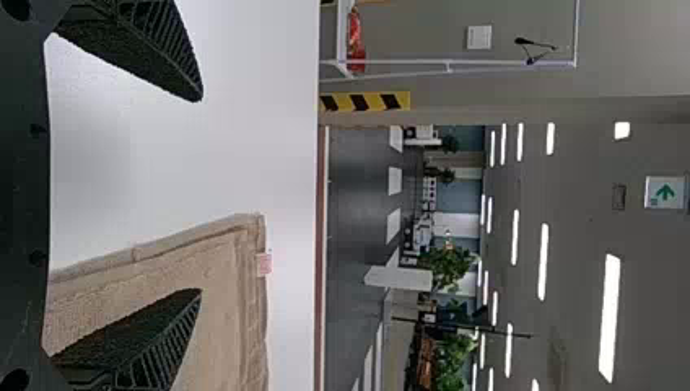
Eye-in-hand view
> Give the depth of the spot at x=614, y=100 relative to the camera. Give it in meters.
1.797 meters.
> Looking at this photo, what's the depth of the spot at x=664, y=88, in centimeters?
167.8 centimeters.
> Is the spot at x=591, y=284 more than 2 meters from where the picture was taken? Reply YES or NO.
YES.
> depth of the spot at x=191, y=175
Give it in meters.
0.295 meters.
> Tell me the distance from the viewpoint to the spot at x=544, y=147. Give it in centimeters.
615.8 centimeters.
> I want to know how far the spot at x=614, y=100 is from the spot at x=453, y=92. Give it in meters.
0.806 meters.
